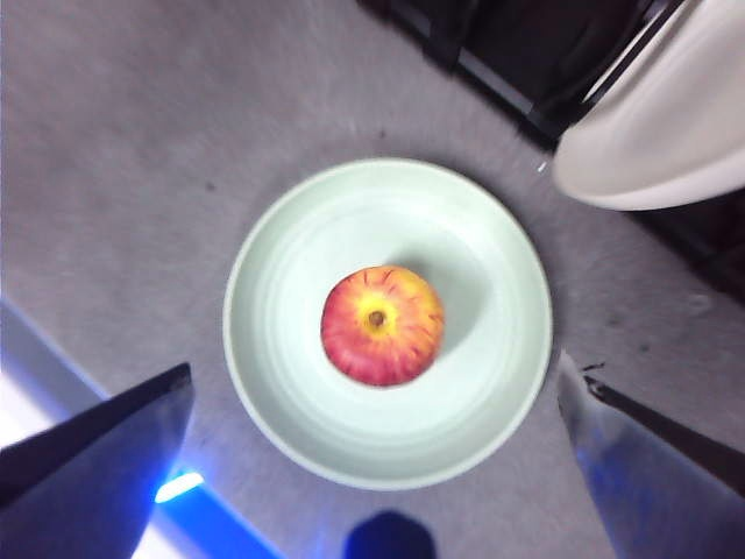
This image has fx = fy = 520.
the plate at (417, 216) side relative to gripper (left/right)	Right.
gap fingertips the apple	14.0 cm.
